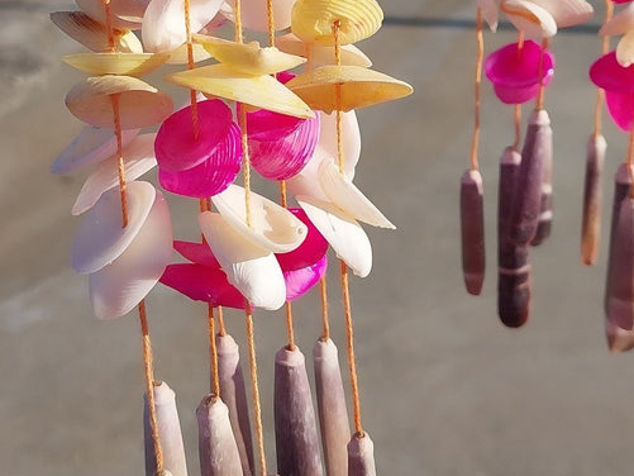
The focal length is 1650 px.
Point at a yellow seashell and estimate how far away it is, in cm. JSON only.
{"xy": [243, 89], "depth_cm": 47.9}
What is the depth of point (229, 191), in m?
0.520
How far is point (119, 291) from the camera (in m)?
0.510
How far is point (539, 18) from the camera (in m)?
0.662
